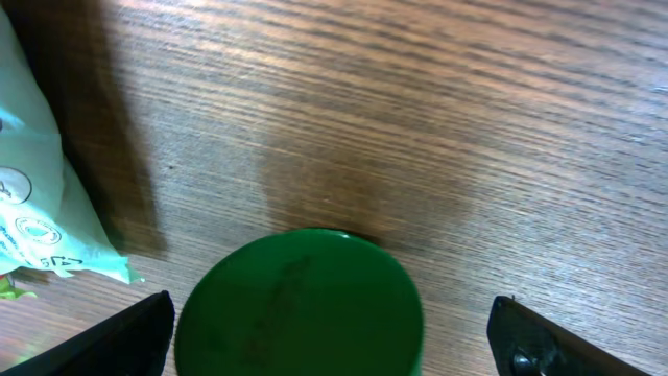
Is pixel 587,103 nearer to the point the photo was taken from than pixel 233,204? Answer yes or no.
Answer:
yes
distance camera pixel 630,192
Answer in a sentence.
Answer:
That's 9.3 centimetres.
Find the distance between pixel 523,166 and the camera. Answer in a sentence.
Answer:
The depth is 9.4 centimetres.
Estimate depth: pixel 545,233. Answer in a sentence.
Answer:
The depth is 10.5 centimetres.
